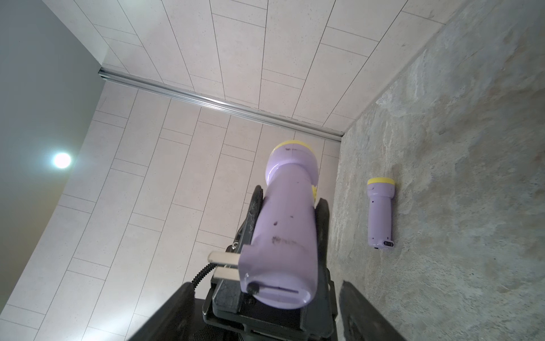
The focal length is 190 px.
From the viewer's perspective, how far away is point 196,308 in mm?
173

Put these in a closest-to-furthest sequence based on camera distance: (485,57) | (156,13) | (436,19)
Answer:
(485,57) < (436,19) < (156,13)

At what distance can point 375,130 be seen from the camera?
1.605ft

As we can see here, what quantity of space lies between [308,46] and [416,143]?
0.310 meters

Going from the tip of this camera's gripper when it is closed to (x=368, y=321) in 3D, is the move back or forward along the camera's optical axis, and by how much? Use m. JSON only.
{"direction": "back", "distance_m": 0.028}

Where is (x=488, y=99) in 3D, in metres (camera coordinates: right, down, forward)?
(0.286, -0.097, 0.243)

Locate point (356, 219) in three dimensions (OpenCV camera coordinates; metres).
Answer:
(0.237, 0.093, 0.490)

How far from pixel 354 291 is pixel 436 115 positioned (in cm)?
36.9

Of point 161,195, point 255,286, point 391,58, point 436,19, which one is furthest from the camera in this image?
point 161,195

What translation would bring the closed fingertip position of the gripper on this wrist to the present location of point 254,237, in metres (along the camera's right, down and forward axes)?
(-0.006, -0.020, 0.016)

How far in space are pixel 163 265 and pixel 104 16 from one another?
691 millimetres

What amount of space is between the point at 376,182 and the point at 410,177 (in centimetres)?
5.4

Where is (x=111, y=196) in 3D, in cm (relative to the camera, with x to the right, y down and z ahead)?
(-53.5, 4.9, 66.8)

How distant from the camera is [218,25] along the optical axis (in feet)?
1.516

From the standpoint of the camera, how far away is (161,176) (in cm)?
69.2

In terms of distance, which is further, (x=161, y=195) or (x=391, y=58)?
(x=161, y=195)

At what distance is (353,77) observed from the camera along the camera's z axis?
0.496m

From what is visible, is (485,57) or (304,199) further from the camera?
(485,57)

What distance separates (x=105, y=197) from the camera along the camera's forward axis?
2.185 ft

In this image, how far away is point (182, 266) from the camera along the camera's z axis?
0.636 metres

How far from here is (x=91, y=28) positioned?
56.0cm

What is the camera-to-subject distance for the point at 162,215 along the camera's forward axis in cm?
66.5

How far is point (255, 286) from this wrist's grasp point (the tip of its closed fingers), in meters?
0.005

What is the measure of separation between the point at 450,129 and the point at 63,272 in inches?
40.98

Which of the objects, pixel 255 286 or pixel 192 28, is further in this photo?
pixel 192 28

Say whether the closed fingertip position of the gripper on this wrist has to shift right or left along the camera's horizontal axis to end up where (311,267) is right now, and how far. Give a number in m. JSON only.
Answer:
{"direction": "right", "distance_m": 0.023}

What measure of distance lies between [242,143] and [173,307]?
68.6 centimetres
